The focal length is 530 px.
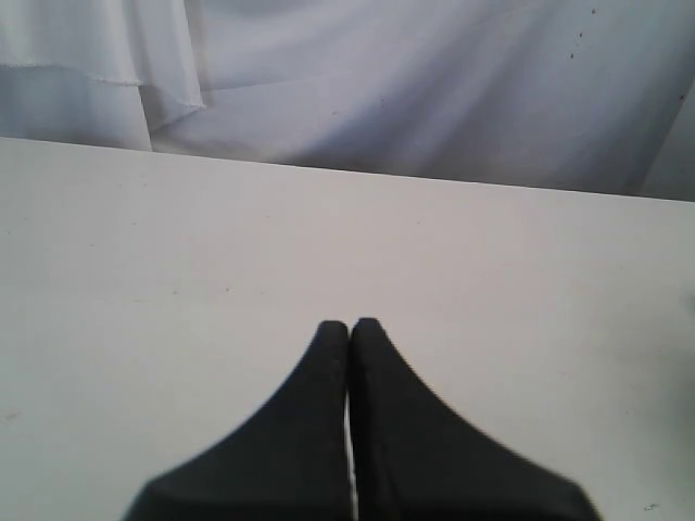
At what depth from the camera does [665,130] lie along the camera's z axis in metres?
0.858

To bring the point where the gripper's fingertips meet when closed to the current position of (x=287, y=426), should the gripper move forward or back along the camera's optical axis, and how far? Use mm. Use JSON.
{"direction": "back", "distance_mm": 46}

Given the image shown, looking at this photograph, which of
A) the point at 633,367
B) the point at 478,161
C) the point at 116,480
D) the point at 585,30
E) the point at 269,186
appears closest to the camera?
the point at 116,480

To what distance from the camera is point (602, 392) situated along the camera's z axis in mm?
382

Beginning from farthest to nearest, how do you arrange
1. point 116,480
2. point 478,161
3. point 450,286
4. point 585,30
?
point 478,161
point 585,30
point 450,286
point 116,480

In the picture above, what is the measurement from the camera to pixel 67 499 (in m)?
0.286

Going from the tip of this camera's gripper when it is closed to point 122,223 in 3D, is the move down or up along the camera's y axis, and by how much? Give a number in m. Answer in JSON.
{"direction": "up", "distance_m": 0.045}

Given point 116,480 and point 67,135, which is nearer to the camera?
point 116,480

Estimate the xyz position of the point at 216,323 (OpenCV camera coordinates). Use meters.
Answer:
(-0.100, 0.068, 0.415)

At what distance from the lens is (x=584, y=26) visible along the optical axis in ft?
2.606

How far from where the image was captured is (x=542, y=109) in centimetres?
85.3

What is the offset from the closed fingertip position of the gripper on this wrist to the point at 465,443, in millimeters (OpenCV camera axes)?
(14, -5, -51)

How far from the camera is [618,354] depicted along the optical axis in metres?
0.419

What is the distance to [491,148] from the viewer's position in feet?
2.906

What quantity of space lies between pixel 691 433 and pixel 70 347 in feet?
1.403

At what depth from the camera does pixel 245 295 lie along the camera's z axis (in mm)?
449

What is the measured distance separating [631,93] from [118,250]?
2.526 feet

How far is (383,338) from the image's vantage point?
0.107 meters

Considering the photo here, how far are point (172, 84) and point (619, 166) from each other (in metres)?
0.728

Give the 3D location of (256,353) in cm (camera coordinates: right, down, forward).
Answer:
(-6.5, 8.6, 39.1)

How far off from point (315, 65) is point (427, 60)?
16.8cm

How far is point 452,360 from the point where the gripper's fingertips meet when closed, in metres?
0.296

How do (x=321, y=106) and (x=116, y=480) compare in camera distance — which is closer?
(x=116, y=480)

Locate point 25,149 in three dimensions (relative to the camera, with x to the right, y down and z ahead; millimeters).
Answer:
(-404, -110, 682)

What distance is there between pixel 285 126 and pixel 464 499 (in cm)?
83.3

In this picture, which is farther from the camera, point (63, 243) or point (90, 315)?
point (63, 243)

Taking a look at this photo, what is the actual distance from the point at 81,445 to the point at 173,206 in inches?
11.97
